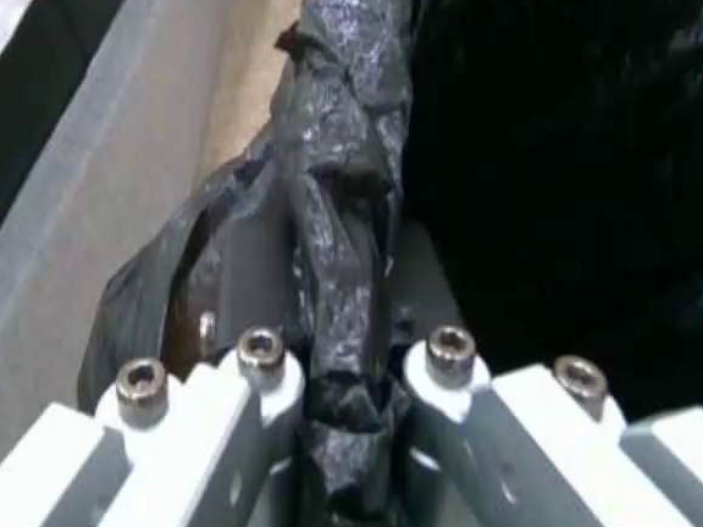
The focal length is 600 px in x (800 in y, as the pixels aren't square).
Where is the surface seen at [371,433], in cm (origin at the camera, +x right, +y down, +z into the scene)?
(0.3, 1.9, 9.3)

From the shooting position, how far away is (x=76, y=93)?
0.51 meters

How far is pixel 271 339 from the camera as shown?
0.309 feet

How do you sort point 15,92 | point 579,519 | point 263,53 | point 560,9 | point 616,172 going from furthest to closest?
point 263,53
point 15,92
point 616,172
point 560,9
point 579,519

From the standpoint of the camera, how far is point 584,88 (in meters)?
0.19

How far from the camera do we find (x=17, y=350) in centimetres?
41.2

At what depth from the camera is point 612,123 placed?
0.20 meters

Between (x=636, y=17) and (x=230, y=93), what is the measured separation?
0.66 m

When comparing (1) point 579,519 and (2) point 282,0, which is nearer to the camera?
(1) point 579,519

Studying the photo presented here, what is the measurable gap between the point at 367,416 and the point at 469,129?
0.12 meters

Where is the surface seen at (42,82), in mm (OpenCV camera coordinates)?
(-260, -114, 465)

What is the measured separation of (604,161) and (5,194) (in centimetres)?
41.5

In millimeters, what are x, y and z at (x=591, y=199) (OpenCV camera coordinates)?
(78, -16, 210)

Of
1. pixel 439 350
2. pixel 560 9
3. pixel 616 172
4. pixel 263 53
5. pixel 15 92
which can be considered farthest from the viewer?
pixel 263 53

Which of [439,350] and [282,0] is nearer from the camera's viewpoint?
[439,350]

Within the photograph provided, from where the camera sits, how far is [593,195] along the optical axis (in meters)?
0.21

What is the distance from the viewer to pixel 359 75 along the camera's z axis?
0.360ft

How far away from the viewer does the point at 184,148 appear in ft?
2.17

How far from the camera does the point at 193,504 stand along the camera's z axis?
2.71 inches

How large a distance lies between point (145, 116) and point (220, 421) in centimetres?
54.5

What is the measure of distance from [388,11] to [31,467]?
0.09m

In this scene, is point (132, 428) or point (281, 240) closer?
point (132, 428)

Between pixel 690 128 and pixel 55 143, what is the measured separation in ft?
1.50
